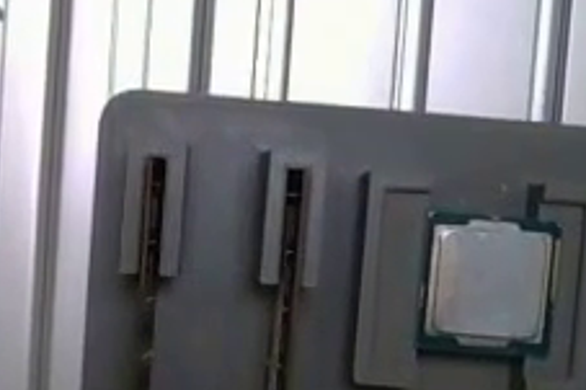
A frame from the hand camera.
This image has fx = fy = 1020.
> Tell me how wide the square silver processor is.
Close to 0.033 m.
